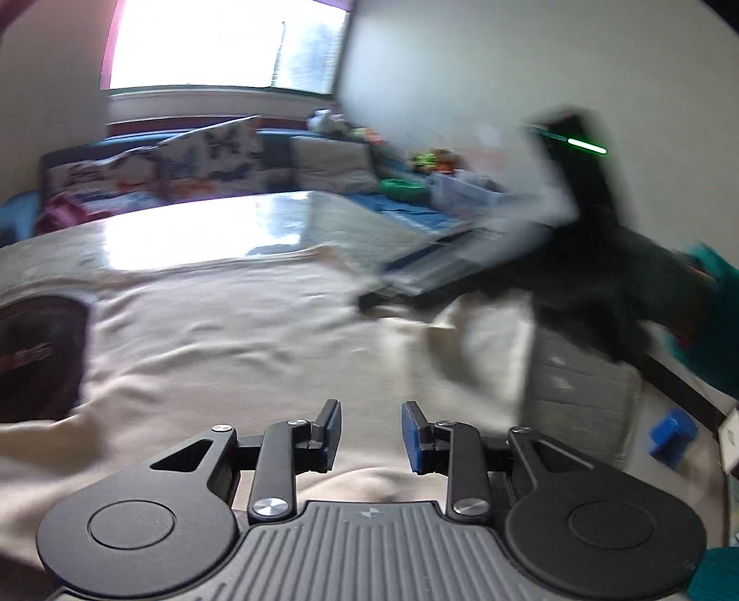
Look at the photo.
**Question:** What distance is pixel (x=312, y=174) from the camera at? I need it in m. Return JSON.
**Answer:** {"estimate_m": 1.98}

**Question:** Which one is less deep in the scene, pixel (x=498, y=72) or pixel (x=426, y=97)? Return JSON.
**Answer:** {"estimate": "pixel (x=498, y=72)"}

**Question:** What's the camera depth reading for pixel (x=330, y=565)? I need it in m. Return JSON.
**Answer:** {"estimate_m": 0.04}

